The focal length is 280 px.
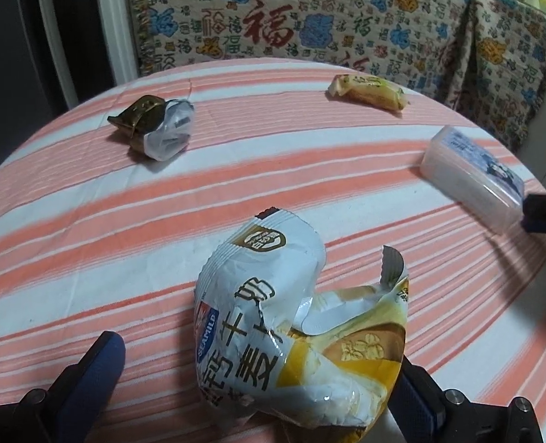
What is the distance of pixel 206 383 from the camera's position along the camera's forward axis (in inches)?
2.82

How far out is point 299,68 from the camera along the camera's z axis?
0.349 meters

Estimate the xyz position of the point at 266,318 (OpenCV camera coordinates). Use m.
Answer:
(-0.001, 0.024, 0.069)

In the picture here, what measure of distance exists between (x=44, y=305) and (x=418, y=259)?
0.677 ft

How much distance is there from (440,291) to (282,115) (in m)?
0.189

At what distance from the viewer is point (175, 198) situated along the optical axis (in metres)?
0.166

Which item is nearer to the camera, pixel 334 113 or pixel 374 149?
pixel 374 149

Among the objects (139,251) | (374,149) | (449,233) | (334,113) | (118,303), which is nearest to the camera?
(118,303)

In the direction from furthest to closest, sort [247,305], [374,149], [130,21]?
1. [130,21]
2. [374,149]
3. [247,305]

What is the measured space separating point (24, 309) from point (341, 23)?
779 mm

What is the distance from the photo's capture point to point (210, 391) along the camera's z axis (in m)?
0.071

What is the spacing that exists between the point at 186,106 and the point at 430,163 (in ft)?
0.594

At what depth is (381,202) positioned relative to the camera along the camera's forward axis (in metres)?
0.177

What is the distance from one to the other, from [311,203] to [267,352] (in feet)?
0.382

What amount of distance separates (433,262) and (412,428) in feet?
0.339

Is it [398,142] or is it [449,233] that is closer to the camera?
[449,233]

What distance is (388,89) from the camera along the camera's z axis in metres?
0.265

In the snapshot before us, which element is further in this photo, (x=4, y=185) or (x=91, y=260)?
(x=4, y=185)

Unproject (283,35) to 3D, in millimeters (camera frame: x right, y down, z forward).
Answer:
(37, -446, 584)

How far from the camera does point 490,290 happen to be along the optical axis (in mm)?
138

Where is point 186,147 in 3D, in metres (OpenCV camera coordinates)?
(-0.062, -0.056, 0.203)

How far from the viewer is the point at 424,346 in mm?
114

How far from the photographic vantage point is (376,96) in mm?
274
